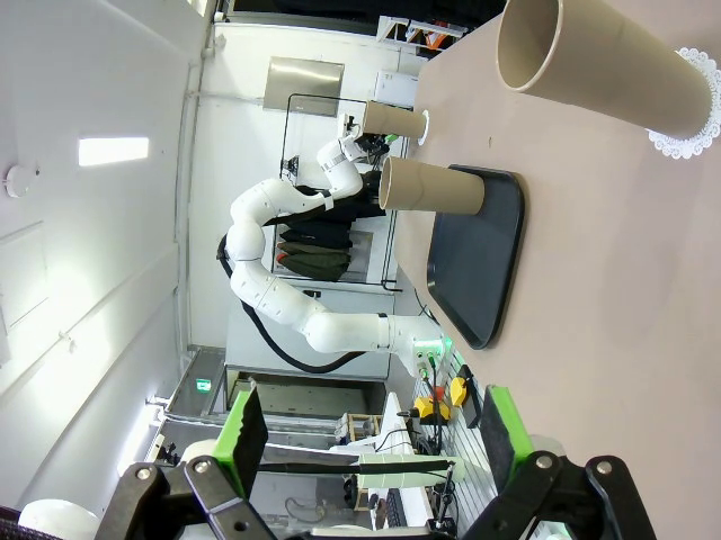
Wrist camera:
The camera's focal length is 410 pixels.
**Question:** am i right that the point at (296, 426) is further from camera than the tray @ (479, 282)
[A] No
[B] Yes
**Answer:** [B] Yes

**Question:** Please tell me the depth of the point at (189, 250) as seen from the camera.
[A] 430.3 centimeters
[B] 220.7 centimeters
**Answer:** [A] 430.3 centimeters

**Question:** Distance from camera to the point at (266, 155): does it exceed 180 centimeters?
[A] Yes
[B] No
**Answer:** [A] Yes

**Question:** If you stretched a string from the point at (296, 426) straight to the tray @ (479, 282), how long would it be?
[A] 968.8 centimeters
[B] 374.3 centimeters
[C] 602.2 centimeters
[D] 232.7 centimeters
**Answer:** [B] 374.3 centimeters

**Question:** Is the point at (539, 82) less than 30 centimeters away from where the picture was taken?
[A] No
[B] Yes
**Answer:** [B] Yes

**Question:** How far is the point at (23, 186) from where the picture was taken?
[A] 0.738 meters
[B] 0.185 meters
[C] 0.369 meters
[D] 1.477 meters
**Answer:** [D] 1.477 meters

